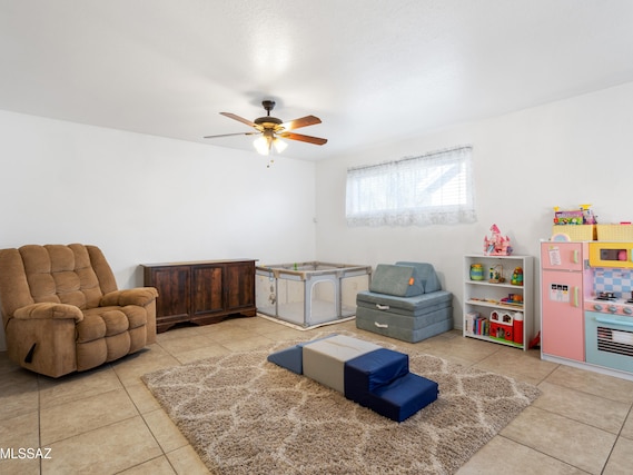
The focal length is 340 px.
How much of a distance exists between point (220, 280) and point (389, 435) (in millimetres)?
3373

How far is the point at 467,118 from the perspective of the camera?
4182mm

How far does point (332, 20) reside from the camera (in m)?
2.23

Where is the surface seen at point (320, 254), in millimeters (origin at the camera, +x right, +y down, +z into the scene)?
(81, 321, 6459)

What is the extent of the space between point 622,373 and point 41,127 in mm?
6471

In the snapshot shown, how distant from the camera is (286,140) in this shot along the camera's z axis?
4.87 m

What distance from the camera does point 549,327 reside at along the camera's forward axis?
3.34 m

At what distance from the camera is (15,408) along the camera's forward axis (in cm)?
239

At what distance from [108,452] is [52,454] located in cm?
31

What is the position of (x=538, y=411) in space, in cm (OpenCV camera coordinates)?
(157, 122, 240)

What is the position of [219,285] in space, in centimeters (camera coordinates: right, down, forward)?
(-140, 69, 483)

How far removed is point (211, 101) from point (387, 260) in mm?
3352

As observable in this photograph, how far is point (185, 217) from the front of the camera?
197 inches

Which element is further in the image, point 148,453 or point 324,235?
point 324,235

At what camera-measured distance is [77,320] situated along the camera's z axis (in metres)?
2.87

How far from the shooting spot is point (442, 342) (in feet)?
13.0

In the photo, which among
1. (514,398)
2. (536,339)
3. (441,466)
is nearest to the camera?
(441,466)

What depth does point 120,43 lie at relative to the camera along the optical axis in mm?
2464

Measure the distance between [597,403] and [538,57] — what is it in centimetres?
269

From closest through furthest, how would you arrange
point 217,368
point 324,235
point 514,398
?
point 514,398, point 217,368, point 324,235

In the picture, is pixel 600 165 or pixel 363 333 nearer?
pixel 600 165

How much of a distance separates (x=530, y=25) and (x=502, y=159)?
2004 millimetres

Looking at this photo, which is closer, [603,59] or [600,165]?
[603,59]
